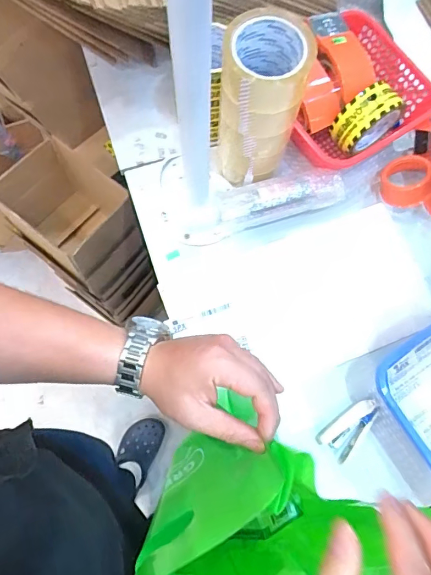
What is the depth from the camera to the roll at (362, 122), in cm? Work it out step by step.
Edge pixels: (336, 145), (397, 93)
Physical span across the view ≈ 12.3 cm
Apparent span = √((397 - 336)² + (145 - 93)²) = 80 px
Focal length ≈ 430 px
Depth = focal length × physical span / apparent span = 430 × 12.3 / 80 = 66.1 cm
